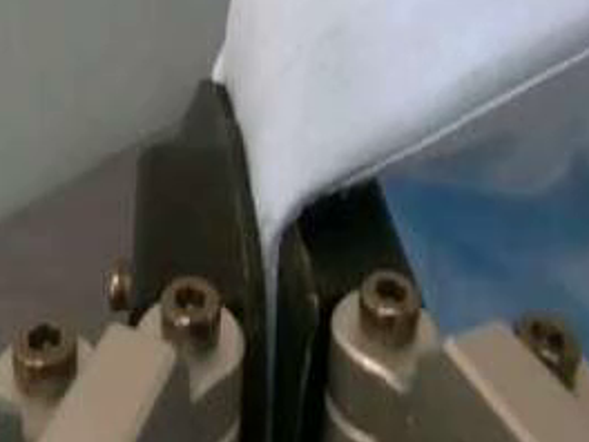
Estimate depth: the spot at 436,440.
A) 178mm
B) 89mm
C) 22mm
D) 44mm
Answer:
B
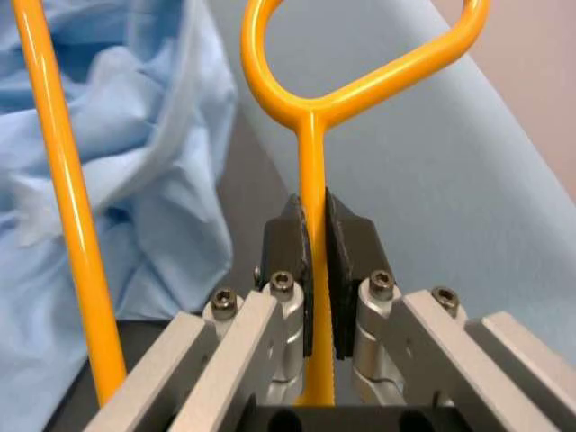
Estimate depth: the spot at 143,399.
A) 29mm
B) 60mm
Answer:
B
